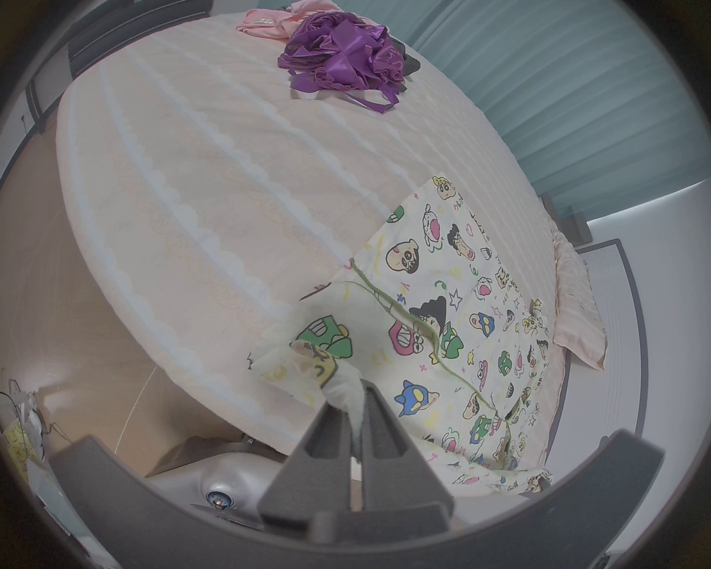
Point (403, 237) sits 8.4 inches from the camera.
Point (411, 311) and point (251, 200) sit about 7.1 inches from each other.
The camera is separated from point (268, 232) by 6.0 inches.
